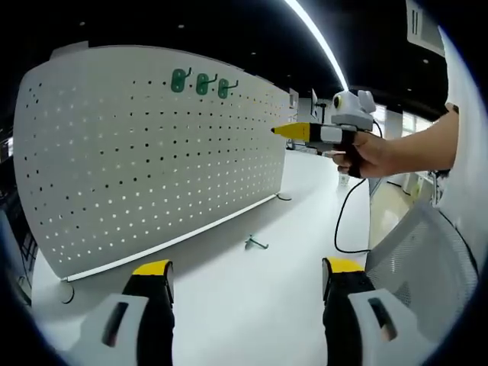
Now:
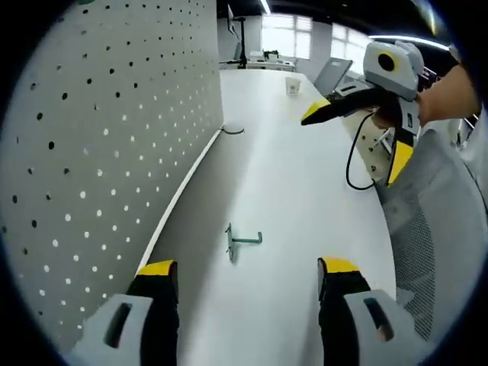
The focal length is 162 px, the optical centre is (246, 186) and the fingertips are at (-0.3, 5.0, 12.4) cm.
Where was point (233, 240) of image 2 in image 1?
[251, 239]
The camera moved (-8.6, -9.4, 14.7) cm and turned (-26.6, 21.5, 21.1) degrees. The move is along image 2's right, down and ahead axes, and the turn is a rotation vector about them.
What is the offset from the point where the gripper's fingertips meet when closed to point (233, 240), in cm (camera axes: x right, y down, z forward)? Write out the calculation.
Same point in image 1: (251, 239)
Lens distortion: small
Without the rotation = (251, 239) rotated by (26.6, -21.5, -21.1) degrees = (195, 169)
Shift in y = 169 - 240 = -71 px
Pixels from centre = 169 - 186 = -17 px
Depth = (focal length · move down - pixels from centre · move ahead) / shift = (162 · (-9.4) - (-17) · 14.7) / (-71) = (-1522.8 - (-249.9)) / (-71) = -1272.9 / (-71) = 17.9 cm
Right of the camera ≈ -1.5 cm
Down from the camera ≈ 6.2 cm
From the fingertips = (right, down, depth) - fingertips = (-1.5, 6.2, 17.9) - (-0.3, 5.0, 12.4) = (-1.2, 1.2, 5.5) cm
If I closed now, would that point be between the fingertips? no
